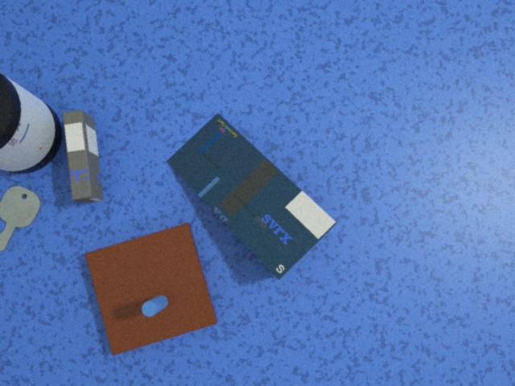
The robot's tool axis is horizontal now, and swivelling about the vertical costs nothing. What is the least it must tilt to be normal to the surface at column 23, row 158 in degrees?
0 deg
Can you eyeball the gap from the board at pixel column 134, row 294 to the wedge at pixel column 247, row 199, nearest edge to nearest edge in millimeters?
19 millimeters
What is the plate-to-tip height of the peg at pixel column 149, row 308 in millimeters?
43 millimeters
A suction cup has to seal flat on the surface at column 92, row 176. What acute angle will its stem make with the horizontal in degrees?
1 deg
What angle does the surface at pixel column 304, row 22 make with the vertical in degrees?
90 deg
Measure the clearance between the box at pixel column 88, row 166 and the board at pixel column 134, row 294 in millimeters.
34 millimeters
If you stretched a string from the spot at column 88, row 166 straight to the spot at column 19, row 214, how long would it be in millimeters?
70 millimeters
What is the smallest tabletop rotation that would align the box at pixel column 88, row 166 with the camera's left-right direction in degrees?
82 deg
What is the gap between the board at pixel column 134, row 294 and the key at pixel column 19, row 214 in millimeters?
47 millimeters
